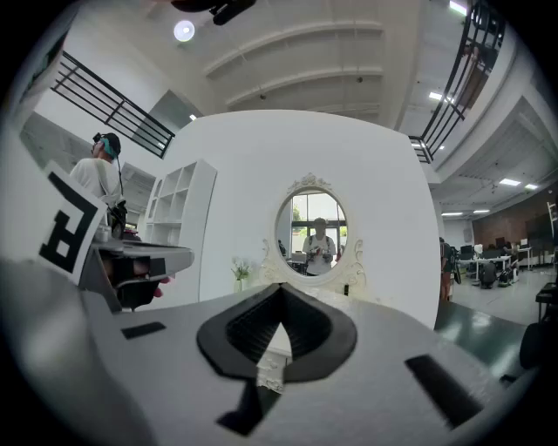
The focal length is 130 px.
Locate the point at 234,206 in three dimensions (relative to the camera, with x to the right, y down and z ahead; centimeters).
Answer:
(-38.8, -12.5, 108.0)

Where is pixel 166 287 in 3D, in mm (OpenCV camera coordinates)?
(-877, 517, 771)

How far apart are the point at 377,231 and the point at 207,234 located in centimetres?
132.6

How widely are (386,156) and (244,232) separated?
1.220 meters

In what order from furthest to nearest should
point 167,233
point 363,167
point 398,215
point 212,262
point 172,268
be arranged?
1. point 167,233
2. point 212,262
3. point 363,167
4. point 398,215
5. point 172,268

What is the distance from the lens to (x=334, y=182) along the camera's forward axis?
0.826 metres

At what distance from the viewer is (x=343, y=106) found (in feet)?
10.383

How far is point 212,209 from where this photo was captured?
3.875ft

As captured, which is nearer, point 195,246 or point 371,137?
point 371,137

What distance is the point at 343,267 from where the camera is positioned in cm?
67.6

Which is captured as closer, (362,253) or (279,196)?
(362,253)

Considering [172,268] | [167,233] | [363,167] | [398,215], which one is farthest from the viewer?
[167,233]

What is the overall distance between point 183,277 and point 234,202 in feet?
2.569

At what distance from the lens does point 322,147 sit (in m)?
0.941

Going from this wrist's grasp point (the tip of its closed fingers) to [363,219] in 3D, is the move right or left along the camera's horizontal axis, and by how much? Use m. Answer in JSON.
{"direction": "right", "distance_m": 0.508}

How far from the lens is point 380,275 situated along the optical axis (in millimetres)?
603

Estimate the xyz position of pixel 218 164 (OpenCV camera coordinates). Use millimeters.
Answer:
(-689, -637, 1335)

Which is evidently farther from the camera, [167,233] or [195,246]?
[167,233]

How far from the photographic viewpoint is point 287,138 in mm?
1083

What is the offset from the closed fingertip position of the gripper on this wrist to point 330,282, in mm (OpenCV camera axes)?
(294, 302, 577)

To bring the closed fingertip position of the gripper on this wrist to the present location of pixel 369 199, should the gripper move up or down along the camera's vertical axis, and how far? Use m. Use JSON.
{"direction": "up", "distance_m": 0.184}

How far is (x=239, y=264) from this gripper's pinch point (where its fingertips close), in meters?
0.824

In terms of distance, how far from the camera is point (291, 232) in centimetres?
88.8

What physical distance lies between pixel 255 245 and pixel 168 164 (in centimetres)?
257.1

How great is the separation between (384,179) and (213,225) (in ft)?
4.645

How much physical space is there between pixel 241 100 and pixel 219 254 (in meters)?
5.383

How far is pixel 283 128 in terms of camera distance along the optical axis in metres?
1.146
